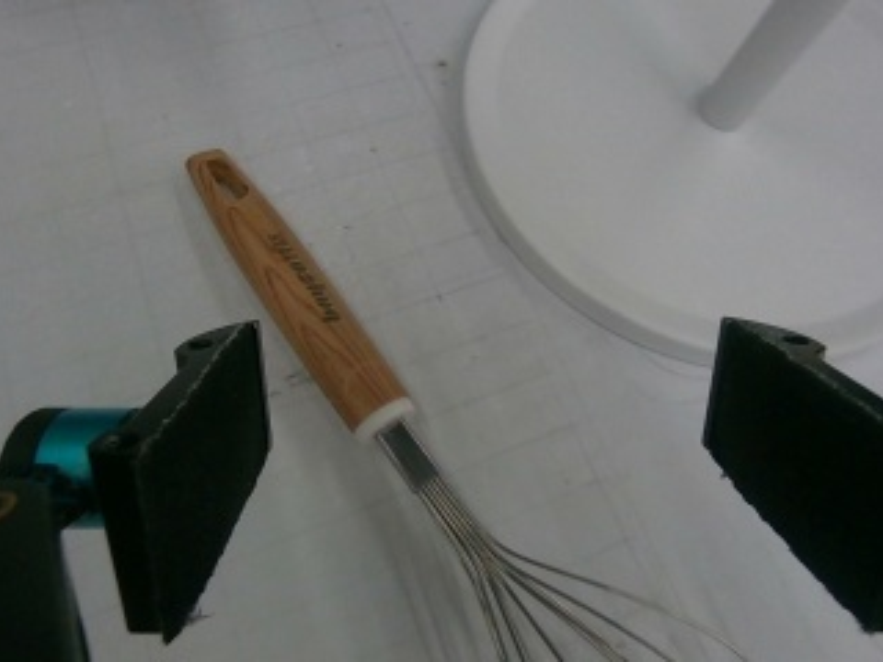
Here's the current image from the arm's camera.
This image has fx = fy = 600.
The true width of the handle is 0.8 in.
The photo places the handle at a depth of 7.2 in.
